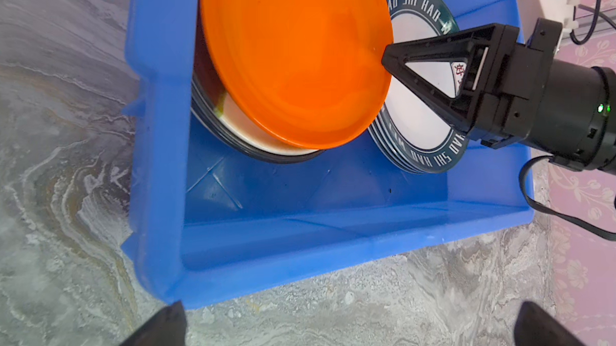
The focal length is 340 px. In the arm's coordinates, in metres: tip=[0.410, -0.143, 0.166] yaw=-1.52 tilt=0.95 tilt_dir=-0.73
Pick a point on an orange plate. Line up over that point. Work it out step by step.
Orange plate: pixel (294, 4)
Spot straight below the gripper: (248, 283)
Error right in the image ≈ 0.055 m
Error up in the image ≈ 0.145 m
Image right, in the arm's axes = (cos(yaw), sin(yaw)) = (cos(-1.52), sin(-1.52)) = (0.051, -0.999)
Image up, in the arm's axes = (-sin(yaw), cos(yaw)) = (0.999, 0.051)
Move = error right × image right + error up × image up = 0.055 × (0.051, -0.999) + 0.145 × (0.999, 0.051) = (0.148, -0.048) m
New position = tip + move = (0.410, -0.143) + (0.148, -0.048) = (0.558, -0.191) m
Length of the move = √(0.148² + (-0.048)²) = 0.156 m
Lined up before moving (within 0.02 m)? 0.156 ≥ 0.02, so no
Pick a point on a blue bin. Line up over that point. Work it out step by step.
Blue bin: pixel (230, 205)
Spot straight below the gripper: (248, 283)
Error right in the image ≈ 0.037 m, ignoring height (the point only appears left of the landing spot because of the viewpoint)
Error up in the image ≈ 0.022 m
Image right, in the arm's axes = (cos(yaw), sin(yaw)) = (cos(-1.52), sin(-1.52)) = (0.051, -0.999)
Image up, in the arm's axes = (-sin(yaw), cos(yaw)) = (0.999, 0.051)
Move = error right × image right + error up × image up = 0.037 × (0.051, -0.999) + 0.022 × (0.999, 0.051) = (0.024, -0.036) m
New position = tip + move = (0.410, -0.143) + (0.024, -0.036) = (0.434, -0.179) m
Length of the move = √(0.024² + (-0.036)²) = 0.043 m
Lined up before moving (within 0.02 m)? 0.043 ≥ 0.02, so no
